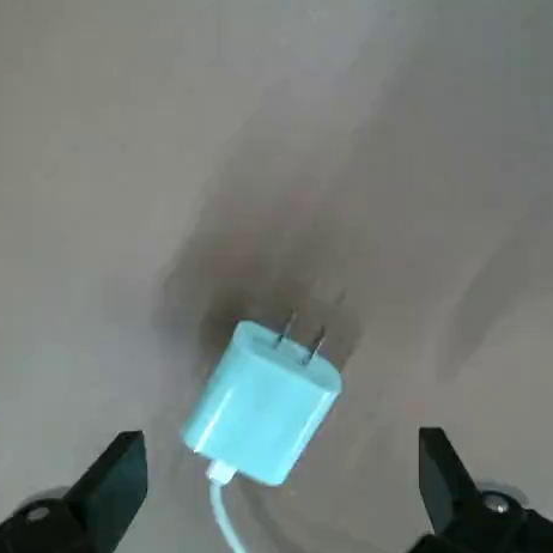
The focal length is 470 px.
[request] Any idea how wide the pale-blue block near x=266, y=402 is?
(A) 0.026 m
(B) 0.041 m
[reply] B
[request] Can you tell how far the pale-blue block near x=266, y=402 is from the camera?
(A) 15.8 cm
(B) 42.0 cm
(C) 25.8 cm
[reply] A
